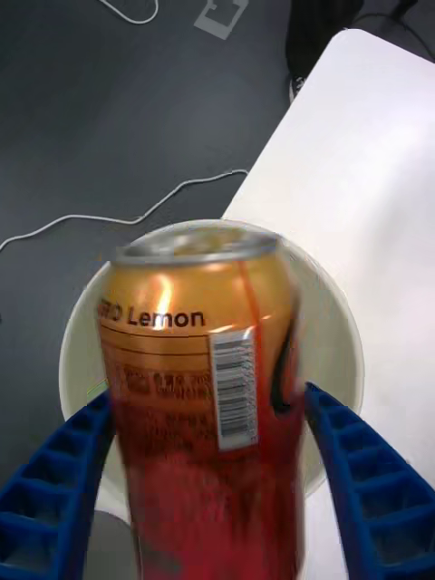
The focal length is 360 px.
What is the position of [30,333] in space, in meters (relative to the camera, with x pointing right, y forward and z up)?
(-0.652, 1.242, -0.147)

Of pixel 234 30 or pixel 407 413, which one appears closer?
pixel 407 413

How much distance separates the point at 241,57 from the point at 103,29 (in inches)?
22.85

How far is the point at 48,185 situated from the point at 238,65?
2.901ft

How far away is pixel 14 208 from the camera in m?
1.320

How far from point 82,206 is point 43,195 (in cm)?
16.1

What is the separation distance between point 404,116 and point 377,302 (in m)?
0.281

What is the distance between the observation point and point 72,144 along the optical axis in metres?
1.362

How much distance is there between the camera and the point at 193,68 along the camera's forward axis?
4.643ft

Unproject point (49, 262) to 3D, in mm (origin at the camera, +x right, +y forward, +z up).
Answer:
(-604, 1283, 107)

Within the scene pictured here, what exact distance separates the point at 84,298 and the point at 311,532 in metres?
0.413

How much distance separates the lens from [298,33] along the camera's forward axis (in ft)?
3.972

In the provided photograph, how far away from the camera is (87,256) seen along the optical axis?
1.280 metres

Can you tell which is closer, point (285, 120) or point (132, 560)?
point (132, 560)

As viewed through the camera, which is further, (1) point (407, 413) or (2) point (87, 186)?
(2) point (87, 186)

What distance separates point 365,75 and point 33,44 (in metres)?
1.493

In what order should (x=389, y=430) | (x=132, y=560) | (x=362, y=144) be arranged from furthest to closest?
(x=362, y=144) > (x=389, y=430) > (x=132, y=560)

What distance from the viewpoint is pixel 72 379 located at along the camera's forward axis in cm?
24.1

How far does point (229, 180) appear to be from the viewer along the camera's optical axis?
1321mm

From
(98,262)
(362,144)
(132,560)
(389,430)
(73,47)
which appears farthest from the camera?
(73,47)

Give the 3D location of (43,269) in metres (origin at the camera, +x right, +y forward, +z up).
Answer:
(-0.625, 1.280, 0.081)

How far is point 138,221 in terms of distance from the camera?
50.98 inches

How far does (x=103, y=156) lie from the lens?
1352mm
